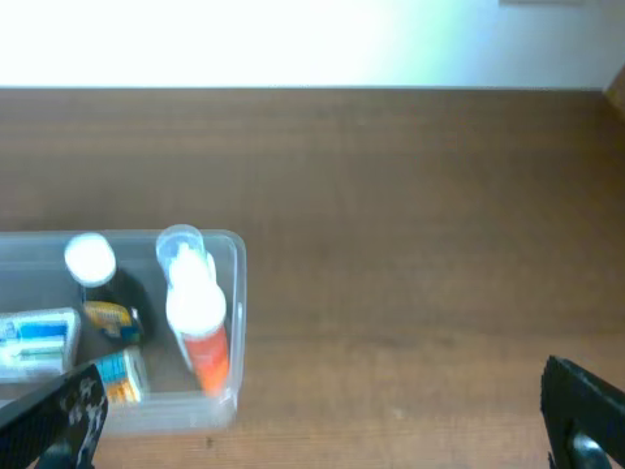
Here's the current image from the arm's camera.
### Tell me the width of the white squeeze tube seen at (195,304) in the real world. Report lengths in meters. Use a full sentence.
A grasp on the white squeeze tube seen at (195,304) requires a jaw opening of about 0.034 m.

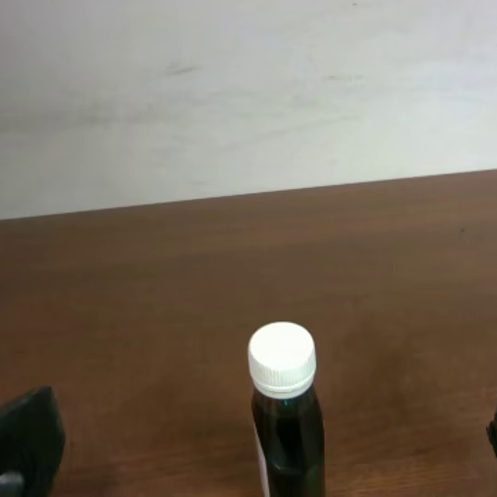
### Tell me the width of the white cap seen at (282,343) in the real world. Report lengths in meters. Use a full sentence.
A grasp on the white cap seen at (282,343) requires a jaw opening of about 0.029 m.

